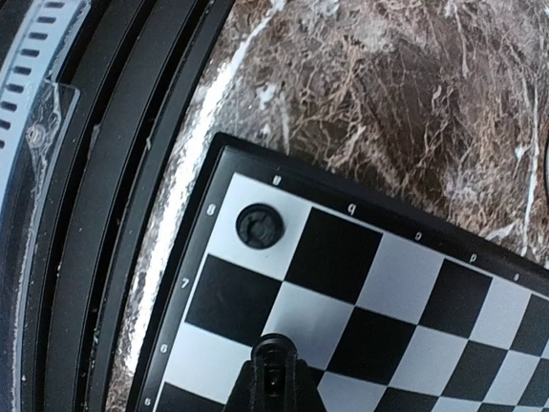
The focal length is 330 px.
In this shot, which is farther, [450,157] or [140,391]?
[450,157]

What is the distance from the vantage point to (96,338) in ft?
0.461

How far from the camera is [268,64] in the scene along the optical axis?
143 mm

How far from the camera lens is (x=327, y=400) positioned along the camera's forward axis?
126mm

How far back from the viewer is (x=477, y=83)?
0.145 m

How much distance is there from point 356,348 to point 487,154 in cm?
11.8

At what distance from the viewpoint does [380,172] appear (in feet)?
0.472

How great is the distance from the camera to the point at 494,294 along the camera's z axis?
12.8cm

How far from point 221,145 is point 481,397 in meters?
0.179

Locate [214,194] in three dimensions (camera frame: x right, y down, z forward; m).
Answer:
(-0.023, -0.004, 0.126)

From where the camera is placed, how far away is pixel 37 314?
13.8 cm

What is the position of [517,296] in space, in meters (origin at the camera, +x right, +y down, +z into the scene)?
(0.121, 0.045, 0.128)

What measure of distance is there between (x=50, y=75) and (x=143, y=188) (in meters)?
0.086

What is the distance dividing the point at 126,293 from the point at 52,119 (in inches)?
3.75

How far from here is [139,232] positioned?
14.1 cm

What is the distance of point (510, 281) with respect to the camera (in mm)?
128

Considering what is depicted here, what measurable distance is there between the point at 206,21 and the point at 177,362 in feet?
0.523

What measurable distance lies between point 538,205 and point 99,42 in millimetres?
258

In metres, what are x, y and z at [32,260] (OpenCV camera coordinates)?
(-0.126, 0.028, 0.137)
